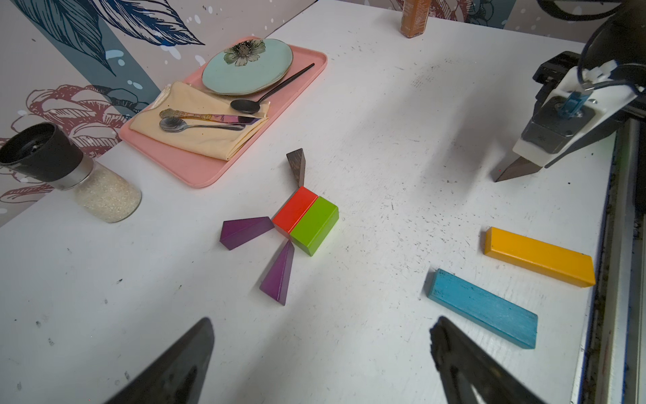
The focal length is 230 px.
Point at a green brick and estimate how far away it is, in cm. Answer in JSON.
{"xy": [317, 222], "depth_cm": 27.2}
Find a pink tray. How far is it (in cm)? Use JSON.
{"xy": [198, 170], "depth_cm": 37.4}
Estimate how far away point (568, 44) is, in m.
0.44
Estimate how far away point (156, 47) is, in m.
0.46
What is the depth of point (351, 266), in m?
0.27
